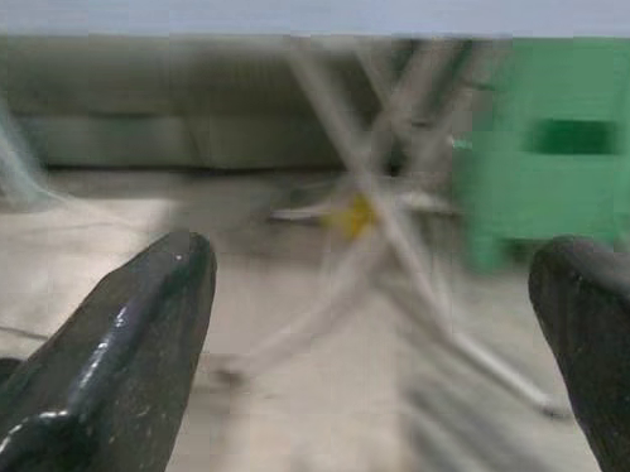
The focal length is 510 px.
> please estimate depth for point 505,90
89.5 centimeters
> please estimate depth for point 477,376
91.7 centimeters
> please estimate depth for point 469,401
88.4 centimeters
> please estimate depth for point 533,394
84.9 centimeters
> please estimate depth for point 592,366
7.7 centimeters
